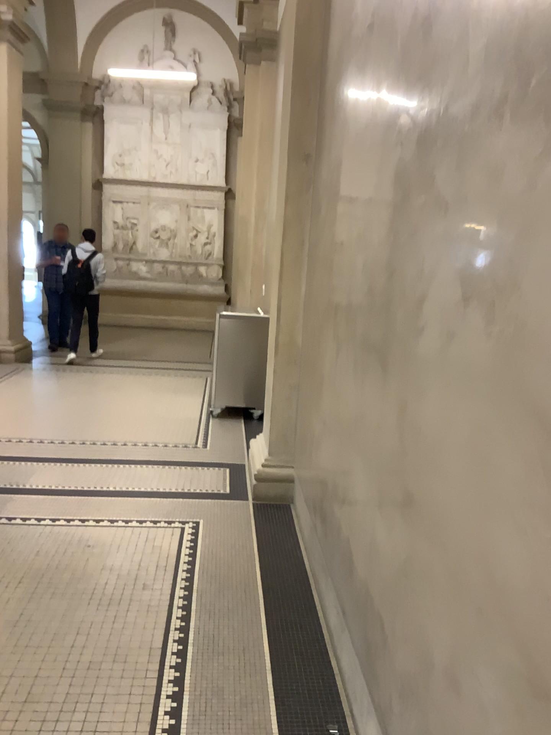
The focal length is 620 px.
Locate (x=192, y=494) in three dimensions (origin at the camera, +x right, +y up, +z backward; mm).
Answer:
(-548, -834, -3996)

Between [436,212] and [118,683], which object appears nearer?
[436,212]

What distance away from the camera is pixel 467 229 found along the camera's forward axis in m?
1.31

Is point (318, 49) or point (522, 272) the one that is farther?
point (318, 49)

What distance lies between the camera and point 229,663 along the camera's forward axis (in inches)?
92.4

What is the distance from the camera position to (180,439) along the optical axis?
497 centimetres

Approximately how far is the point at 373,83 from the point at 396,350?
1055 millimetres

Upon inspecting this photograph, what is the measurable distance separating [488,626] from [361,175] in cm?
173

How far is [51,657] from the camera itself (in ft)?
7.63

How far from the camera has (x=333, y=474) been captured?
8.69 feet

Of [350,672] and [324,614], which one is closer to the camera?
[350,672]

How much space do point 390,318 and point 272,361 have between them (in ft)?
7.22

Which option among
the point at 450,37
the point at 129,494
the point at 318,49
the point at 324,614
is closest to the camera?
the point at 450,37

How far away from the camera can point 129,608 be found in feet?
8.74

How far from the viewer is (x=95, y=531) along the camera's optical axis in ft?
11.1

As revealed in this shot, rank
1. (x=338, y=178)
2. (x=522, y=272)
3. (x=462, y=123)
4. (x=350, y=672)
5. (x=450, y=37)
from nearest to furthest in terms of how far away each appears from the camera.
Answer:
(x=522, y=272)
(x=462, y=123)
(x=450, y=37)
(x=350, y=672)
(x=338, y=178)

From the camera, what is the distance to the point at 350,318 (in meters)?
2.50

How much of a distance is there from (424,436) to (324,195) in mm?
1949

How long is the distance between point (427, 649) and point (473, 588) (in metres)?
0.33

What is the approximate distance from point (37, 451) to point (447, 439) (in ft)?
12.7

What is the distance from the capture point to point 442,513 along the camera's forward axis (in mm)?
1385

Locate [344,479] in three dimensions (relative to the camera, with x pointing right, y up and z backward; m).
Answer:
(0.27, -0.45, -2.43)

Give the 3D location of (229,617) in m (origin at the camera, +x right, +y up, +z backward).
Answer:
(-0.20, -1.08, -2.64)
